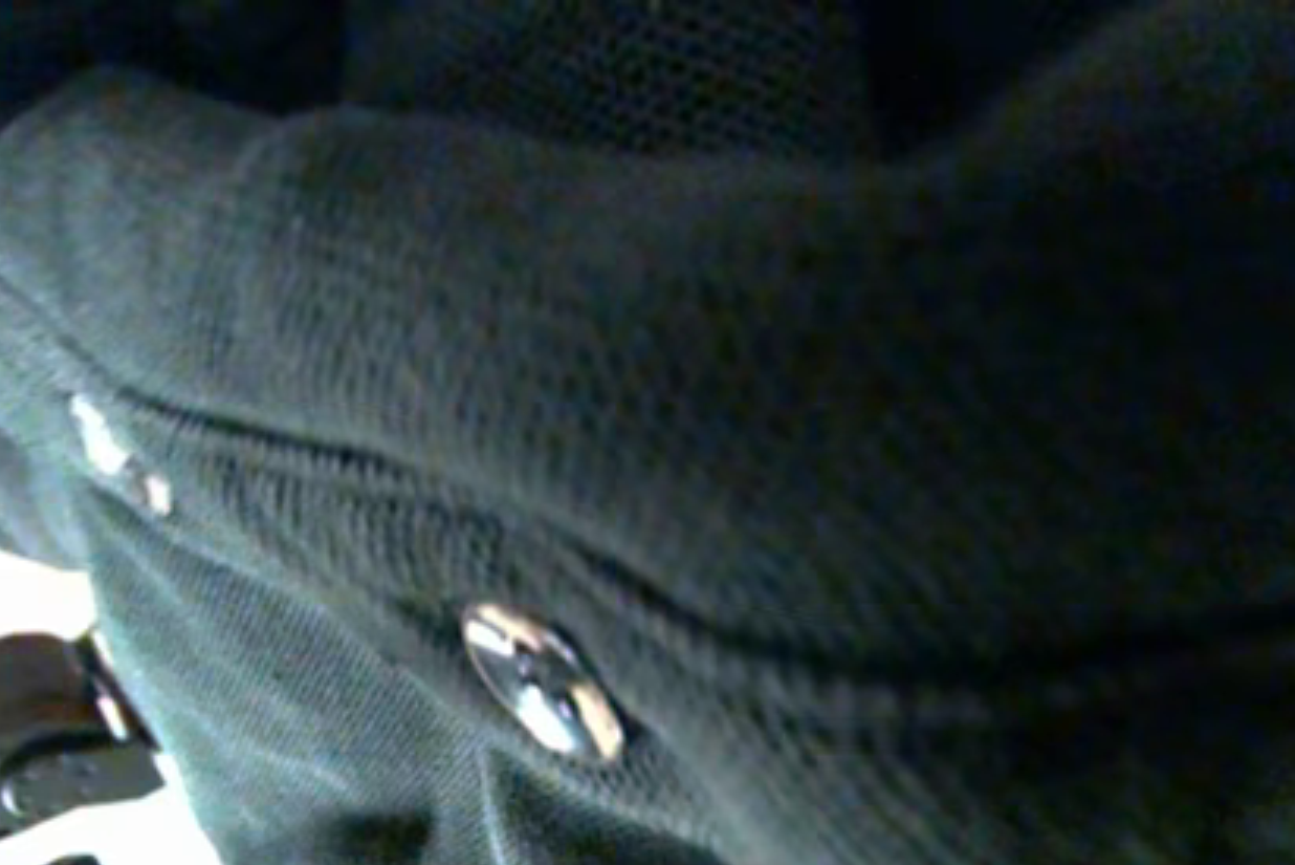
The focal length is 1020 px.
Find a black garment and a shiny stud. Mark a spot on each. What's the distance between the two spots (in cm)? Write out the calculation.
Black garment: at (1029, 375), depth ~ 5.3 cm
Shiny stud: at (548, 680), depth ~ 7.1 cm
Offset in the image plane ~ 3.2 cm
Depth offset = 7.1 - 5.3 = 1.8 cm
Total distance = sqrt(offset in the image plane**2 + depth offset**2) = sqrt(3.2**2 + 1.8**2) = 3.7 cm
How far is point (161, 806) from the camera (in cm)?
49.2
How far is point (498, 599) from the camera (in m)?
0.07
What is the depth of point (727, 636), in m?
0.06
